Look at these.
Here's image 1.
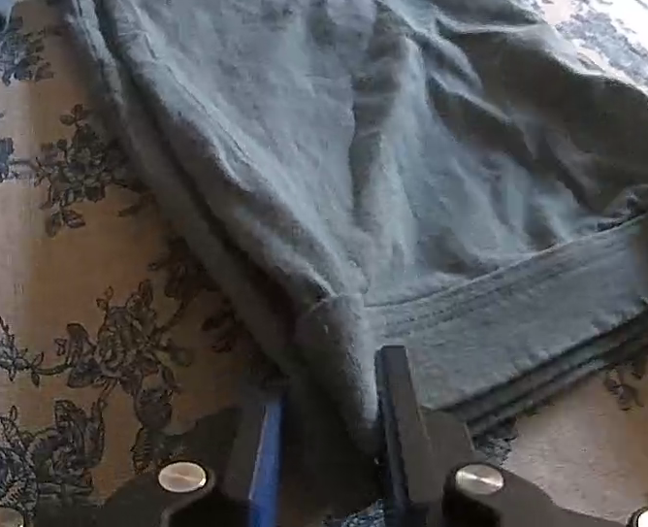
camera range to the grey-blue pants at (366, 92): 21 centimeters.
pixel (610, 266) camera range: 16 centimeters.
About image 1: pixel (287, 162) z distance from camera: 17 centimeters.
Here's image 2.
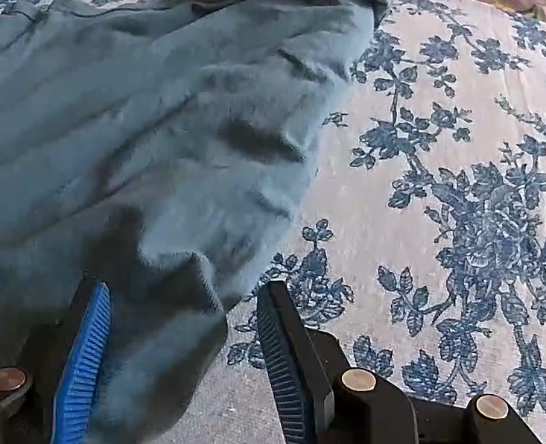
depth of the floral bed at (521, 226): 17 centimeters.
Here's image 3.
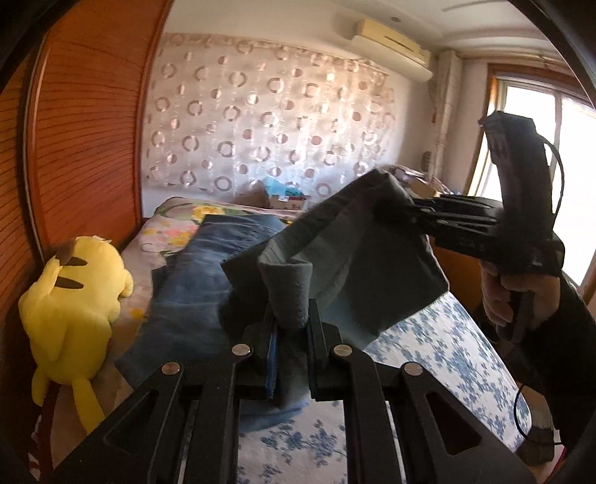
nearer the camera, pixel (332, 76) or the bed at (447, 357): The bed at (447, 357).
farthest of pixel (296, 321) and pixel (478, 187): Pixel (478, 187).
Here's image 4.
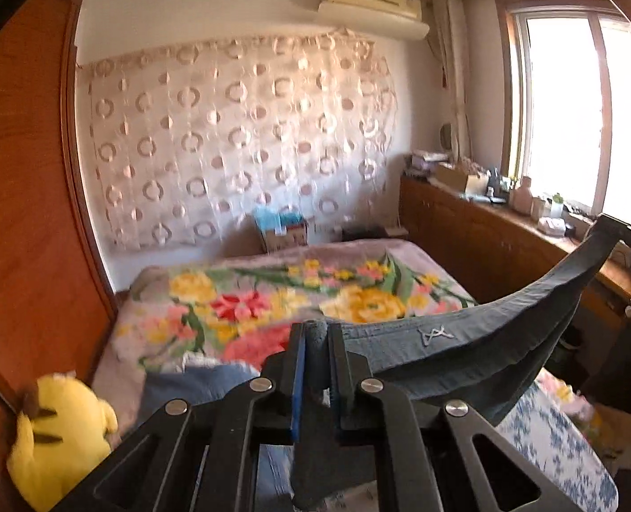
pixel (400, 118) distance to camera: 186 centimeters.
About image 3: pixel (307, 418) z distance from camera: 21 centimeters.
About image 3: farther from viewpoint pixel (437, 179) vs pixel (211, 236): Pixel (437, 179).
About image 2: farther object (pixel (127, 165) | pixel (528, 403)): Pixel (127, 165).
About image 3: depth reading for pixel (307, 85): 156 centimeters.
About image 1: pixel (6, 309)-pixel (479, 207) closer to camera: Pixel (6, 309).
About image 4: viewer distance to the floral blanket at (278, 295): 105 centimeters.
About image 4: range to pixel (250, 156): 173 centimeters.
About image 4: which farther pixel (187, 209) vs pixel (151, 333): Pixel (187, 209).
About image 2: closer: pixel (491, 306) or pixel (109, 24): Pixel (491, 306).
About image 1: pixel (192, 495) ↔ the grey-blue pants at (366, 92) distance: 16 centimeters.
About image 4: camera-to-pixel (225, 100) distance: 150 centimeters.
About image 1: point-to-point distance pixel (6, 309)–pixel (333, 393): 9 centimeters.
